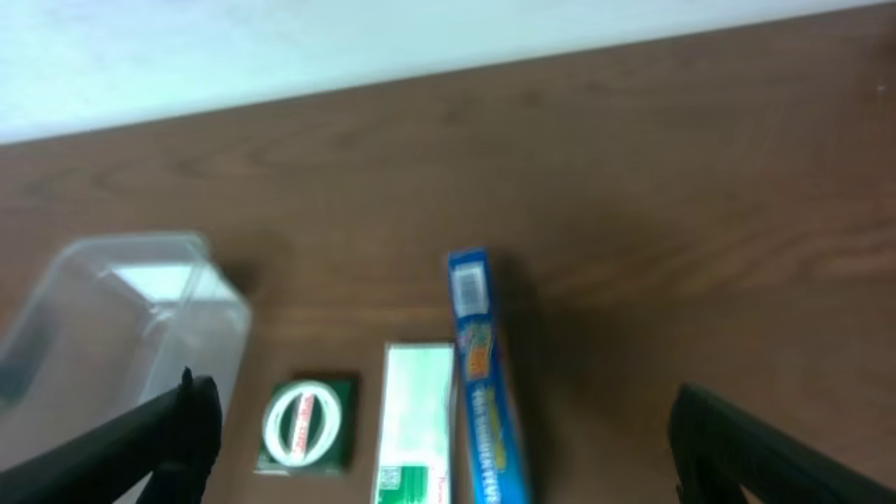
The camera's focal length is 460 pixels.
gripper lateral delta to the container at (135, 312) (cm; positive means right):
-28.4
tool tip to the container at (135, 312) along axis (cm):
27.6
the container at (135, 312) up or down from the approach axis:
down
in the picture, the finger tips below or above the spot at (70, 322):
below
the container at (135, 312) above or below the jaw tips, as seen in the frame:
above
